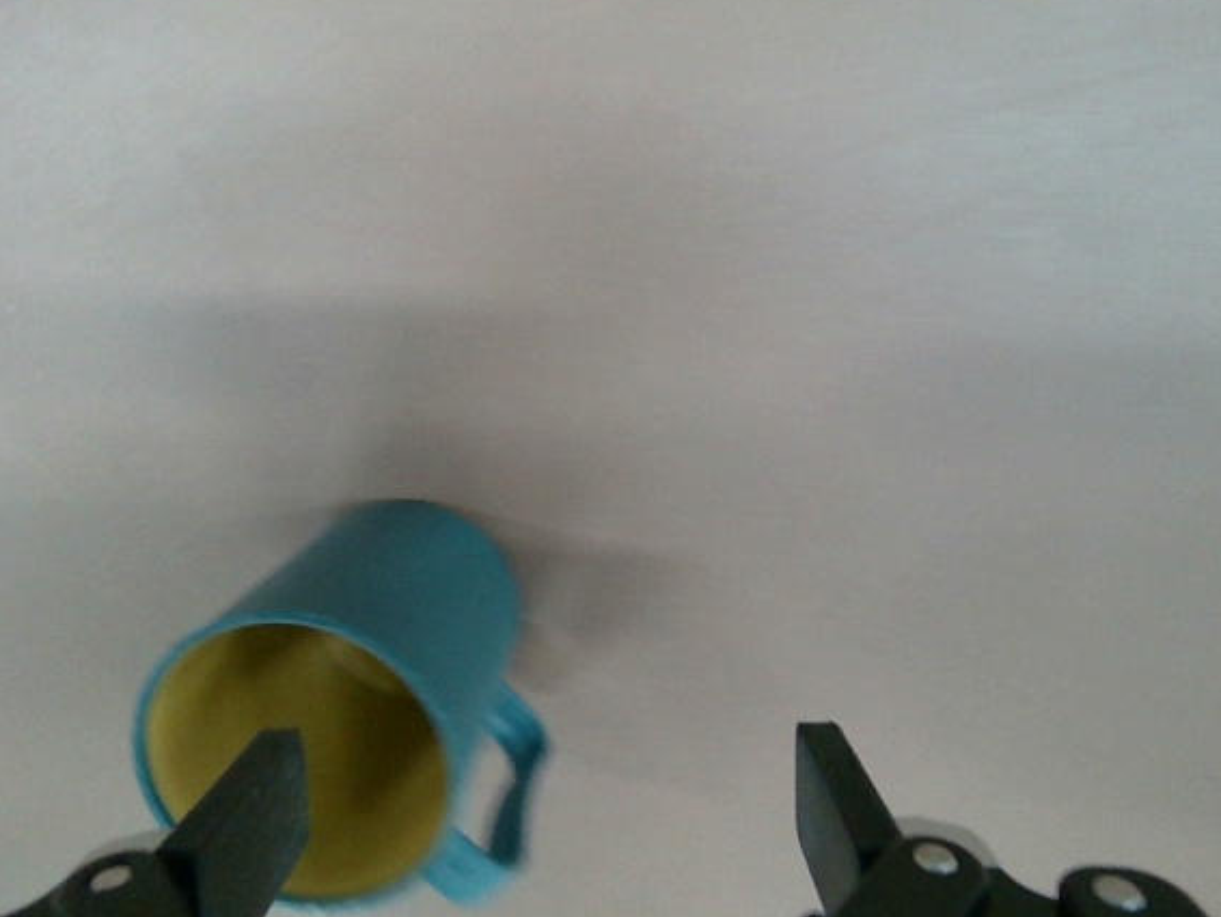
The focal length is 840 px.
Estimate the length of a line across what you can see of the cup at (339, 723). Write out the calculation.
Physical size ≈ 10.1 cm
Endpoints: (333, 527), (346, 906)
Size in pixels = √((346 − 333)² + (906 − 527)²) = 379 px
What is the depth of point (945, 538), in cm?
27.5
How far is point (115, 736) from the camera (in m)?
0.310
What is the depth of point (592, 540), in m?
0.284
